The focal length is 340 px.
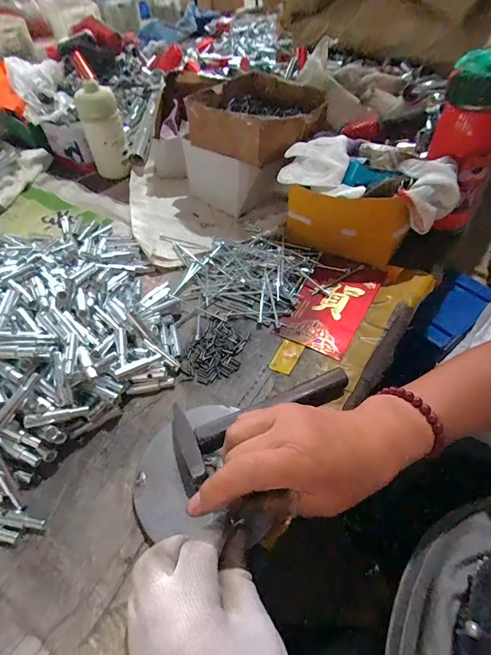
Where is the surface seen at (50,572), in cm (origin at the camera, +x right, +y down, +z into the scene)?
(-14.9, 18.8, 26.3)

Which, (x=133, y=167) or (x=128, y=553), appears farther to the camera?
(x=133, y=167)

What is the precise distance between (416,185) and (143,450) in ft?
1.42

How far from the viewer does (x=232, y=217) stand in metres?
0.57

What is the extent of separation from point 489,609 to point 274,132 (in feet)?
1.72

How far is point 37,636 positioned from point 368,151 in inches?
24.32

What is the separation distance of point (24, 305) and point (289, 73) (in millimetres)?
920

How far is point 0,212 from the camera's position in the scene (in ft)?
1.89

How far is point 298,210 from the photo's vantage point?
0.47m

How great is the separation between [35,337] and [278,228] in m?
0.36

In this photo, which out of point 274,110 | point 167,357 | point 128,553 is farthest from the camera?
point 274,110

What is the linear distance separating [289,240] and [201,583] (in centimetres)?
44.5

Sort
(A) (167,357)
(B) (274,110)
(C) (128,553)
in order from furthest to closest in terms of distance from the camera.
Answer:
(B) (274,110) → (A) (167,357) → (C) (128,553)

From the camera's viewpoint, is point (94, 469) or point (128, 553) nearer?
point (128, 553)

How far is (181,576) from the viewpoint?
0.670 feet

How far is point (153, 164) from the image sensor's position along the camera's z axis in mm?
648

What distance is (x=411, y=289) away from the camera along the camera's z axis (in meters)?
0.44

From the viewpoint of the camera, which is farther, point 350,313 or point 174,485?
point 350,313

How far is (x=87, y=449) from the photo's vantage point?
32.4 cm

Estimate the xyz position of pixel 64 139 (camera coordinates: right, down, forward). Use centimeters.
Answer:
(-35.2, -36.6, 66.6)

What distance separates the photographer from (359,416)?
0.891 feet

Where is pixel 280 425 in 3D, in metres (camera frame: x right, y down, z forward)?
(0.025, 0.069, 0.242)

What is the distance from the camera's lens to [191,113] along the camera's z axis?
0.49 m
